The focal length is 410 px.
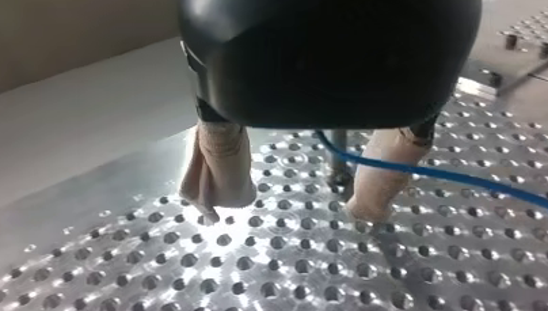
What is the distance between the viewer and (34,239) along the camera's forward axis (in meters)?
0.22

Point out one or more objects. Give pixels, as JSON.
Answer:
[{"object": "thin blue cable", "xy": [464, 179]}, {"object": "thin upright metal post", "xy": [339, 163]}]

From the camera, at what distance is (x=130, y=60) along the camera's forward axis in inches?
91.83

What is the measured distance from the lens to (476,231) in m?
0.20

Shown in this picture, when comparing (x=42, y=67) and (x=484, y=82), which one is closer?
(x=484, y=82)

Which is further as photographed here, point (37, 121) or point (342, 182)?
point (37, 121)

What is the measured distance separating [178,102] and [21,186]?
0.70 m

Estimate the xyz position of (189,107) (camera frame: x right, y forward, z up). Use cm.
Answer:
(-37.2, 182.8, 20.8)

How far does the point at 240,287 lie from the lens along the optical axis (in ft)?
0.61

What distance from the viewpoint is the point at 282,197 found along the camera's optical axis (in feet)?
0.77

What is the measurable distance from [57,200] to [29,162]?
1.58 m

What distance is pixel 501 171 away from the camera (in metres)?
0.24

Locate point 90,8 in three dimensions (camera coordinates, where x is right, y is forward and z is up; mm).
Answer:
(-983, 2263, 783)

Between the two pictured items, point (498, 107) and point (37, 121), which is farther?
point (37, 121)

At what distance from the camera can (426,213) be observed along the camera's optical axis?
21.3cm

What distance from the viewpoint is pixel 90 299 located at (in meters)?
0.19

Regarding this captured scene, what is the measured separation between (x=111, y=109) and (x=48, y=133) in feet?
0.91
